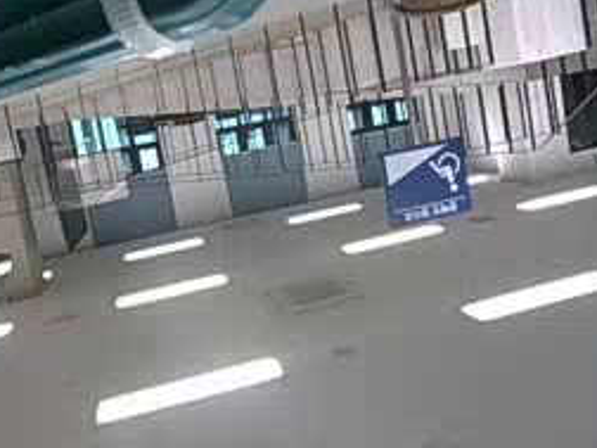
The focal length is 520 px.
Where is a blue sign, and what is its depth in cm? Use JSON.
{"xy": [427, 183], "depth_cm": 378.3}
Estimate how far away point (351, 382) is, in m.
3.176
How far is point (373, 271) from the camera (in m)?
4.916
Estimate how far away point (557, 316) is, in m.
3.381
